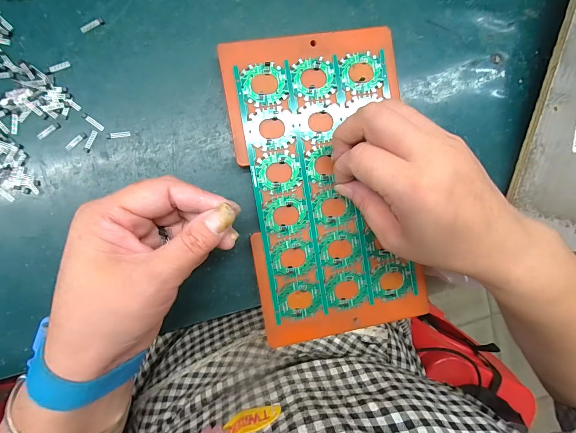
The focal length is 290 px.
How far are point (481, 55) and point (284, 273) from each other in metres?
0.263

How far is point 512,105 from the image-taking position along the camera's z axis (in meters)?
0.263

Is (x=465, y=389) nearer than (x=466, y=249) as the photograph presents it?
No

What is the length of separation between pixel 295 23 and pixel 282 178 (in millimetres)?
130

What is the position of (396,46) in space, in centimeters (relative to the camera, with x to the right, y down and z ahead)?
(9.5, -14.8, 24.9)

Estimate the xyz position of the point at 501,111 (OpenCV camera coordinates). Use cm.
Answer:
(19.7, -9.6, 26.3)

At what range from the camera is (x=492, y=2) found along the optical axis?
0.843ft

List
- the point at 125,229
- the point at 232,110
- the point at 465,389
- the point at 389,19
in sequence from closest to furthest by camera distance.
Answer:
the point at 125,229, the point at 232,110, the point at 389,19, the point at 465,389

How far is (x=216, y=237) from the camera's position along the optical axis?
16.7cm

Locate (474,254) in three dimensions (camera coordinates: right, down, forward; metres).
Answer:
(0.110, 0.022, 0.169)

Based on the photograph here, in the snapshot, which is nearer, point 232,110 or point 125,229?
point 125,229

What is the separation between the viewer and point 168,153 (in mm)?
230

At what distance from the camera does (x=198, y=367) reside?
26.6 centimetres

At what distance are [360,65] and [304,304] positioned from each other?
0.197 metres

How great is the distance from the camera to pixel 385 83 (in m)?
0.232

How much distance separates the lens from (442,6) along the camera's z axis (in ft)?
0.823

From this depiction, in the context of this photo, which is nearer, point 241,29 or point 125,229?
point 125,229

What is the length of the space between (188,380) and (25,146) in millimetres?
234

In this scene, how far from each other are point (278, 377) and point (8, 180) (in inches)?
9.92

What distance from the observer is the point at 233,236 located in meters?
0.182

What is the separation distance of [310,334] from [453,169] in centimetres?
16.1

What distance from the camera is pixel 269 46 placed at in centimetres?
22.2

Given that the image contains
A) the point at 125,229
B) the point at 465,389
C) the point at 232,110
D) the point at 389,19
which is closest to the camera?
the point at 125,229
